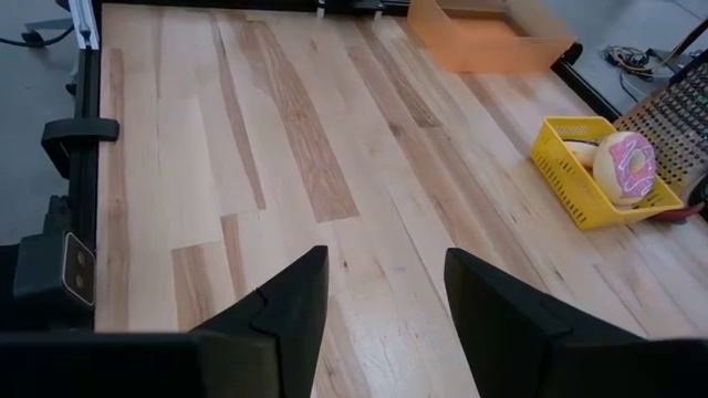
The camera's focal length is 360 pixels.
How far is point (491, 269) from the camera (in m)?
0.088
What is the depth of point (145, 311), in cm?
27.2
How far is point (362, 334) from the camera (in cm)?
29.9
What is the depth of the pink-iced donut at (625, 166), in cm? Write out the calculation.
Actual size ≈ 8.0 cm
Opposite edges: (605, 139), (646, 194)
Size in pixels = √((646 - 605)² + (194 - 139)²) = 69 px
Distance from the camera = focal length · actual size / size in pixels = 360 · 8.0 / 69 = 41.7 cm
